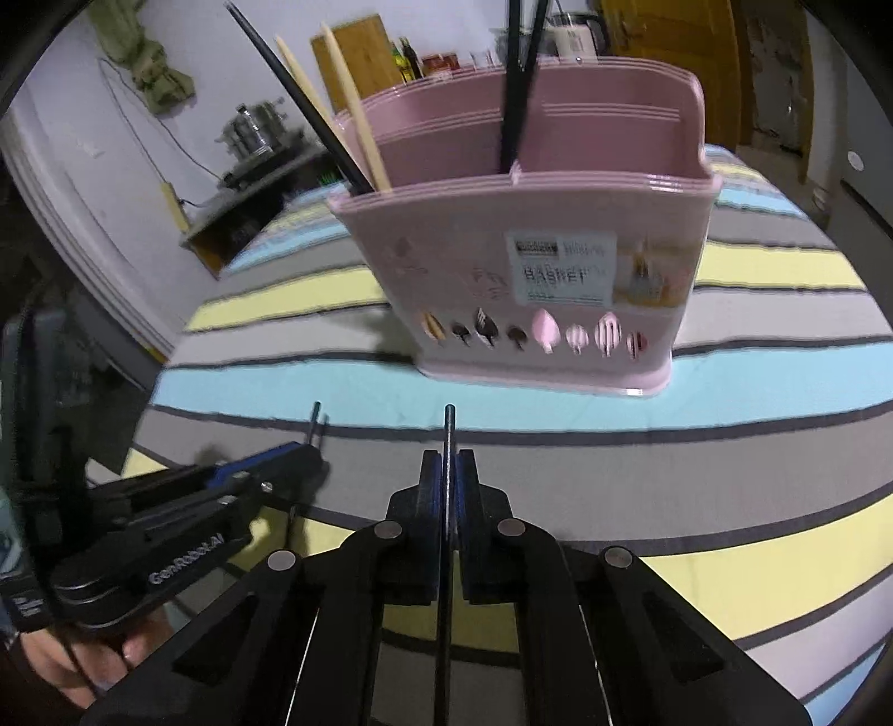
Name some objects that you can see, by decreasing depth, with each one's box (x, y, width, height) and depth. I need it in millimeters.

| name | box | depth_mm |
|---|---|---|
| metal pot | [216, 101, 70, 60] | 885 |
| wooden chopstick | [321, 24, 71, 168] | 132 |
| pink plastic basket | [329, 59, 391, 335] | 111 |

